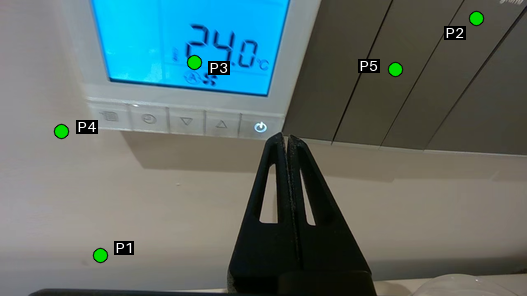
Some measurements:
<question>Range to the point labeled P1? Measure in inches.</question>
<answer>9.1 inches</answer>
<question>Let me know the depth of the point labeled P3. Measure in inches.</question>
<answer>4.1 inches</answer>
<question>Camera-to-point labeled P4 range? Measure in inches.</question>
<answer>5.6 inches</answer>
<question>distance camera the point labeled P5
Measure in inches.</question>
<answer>4.7 inches</answer>
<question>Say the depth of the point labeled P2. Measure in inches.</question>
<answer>4.3 inches</answer>
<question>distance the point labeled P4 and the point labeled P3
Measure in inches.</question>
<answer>3.6 inches</answer>
